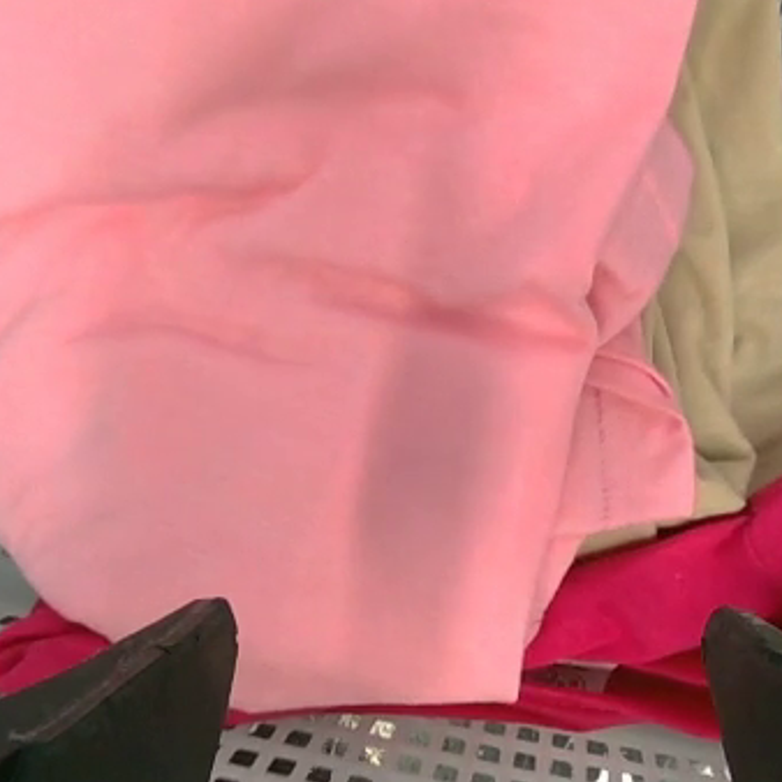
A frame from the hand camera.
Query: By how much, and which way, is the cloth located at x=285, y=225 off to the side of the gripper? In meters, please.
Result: left by 0.046
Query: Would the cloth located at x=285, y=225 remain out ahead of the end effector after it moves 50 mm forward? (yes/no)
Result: yes
